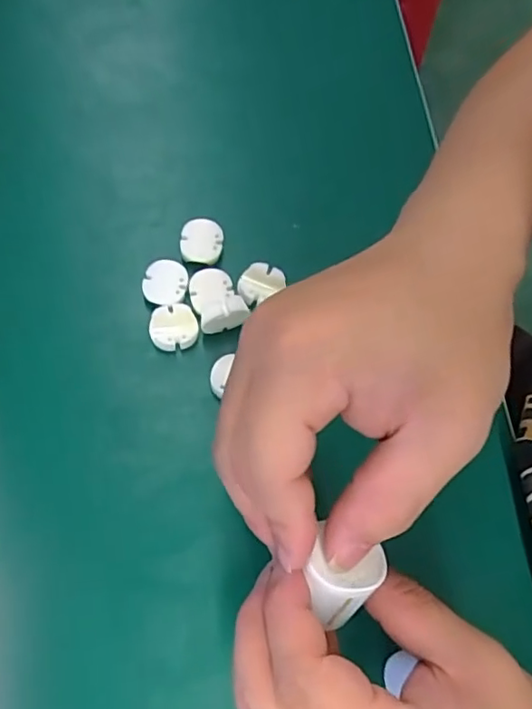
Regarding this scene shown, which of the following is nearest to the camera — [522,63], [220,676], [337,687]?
[337,687]

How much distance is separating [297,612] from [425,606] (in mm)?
55

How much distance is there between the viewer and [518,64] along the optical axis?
31.0cm

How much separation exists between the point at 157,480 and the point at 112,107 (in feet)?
0.84

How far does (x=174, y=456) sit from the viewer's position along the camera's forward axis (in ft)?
1.02

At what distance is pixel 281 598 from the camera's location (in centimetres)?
19.0

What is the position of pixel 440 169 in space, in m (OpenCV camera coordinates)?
(0.077, -0.081, 0.279)

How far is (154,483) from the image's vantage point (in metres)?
0.30

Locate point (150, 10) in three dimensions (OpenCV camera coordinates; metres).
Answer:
(-0.081, -0.235, 0.419)

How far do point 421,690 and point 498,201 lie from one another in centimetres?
17.7

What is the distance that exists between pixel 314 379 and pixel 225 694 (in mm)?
194

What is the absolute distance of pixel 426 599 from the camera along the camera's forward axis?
8.42 inches

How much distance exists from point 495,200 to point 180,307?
0.562 feet

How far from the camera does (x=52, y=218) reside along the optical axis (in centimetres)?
37.8

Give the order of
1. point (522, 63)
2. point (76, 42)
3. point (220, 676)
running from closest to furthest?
1. point (220, 676)
2. point (522, 63)
3. point (76, 42)

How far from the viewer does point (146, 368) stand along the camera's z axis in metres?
0.33

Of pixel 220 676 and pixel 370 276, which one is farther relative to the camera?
pixel 220 676

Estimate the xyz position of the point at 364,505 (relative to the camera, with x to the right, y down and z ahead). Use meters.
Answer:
(0.031, 0.049, 0.187)

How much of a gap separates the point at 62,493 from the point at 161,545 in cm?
5.8

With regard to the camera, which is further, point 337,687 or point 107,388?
point 107,388

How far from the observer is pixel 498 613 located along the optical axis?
30.7cm

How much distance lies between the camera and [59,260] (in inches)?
14.20

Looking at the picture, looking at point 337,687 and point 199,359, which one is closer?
point 337,687
